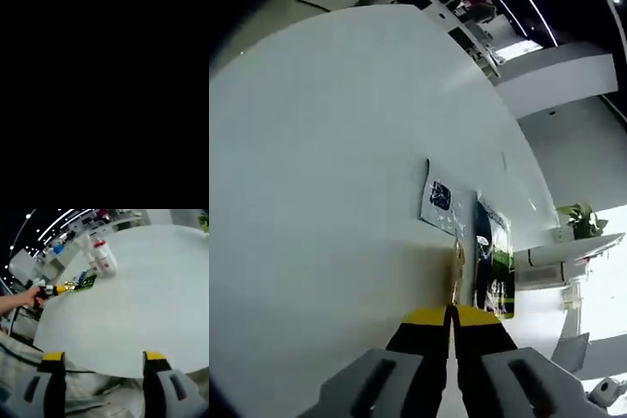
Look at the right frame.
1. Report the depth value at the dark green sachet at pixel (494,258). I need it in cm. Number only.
20.2
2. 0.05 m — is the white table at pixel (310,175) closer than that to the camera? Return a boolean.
False
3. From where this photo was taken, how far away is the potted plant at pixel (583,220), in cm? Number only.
73.5
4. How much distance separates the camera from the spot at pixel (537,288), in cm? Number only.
22.1
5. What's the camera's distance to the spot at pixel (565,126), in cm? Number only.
209.0
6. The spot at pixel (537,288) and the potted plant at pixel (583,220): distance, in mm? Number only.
920
